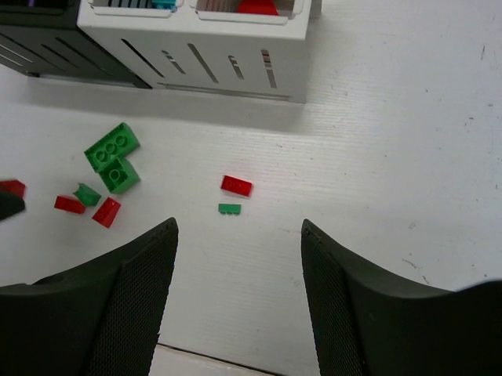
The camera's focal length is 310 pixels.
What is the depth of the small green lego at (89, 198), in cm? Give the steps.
True size: about 2.9 cm
Edges: (78, 190), (96, 203)
Size in pixels = sqrt((96 - 78)^2 + (203 - 190)^2) = 22 px
Depth = focal length * true size / size in pixels = 310 * 2.9 / 22 = 40.9 cm
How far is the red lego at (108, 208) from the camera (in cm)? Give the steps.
True size: about 3.2 cm
Edges: (100, 223), (114, 200)
Size in pixels = sqrt((114 - 100)^2 + (223 - 200)^2) = 27 px
Depth = focal length * true size / size in pixels = 310 * 3.2 / 27 = 36.7 cm
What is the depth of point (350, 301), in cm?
7.5
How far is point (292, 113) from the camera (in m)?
0.346
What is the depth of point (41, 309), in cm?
5.3
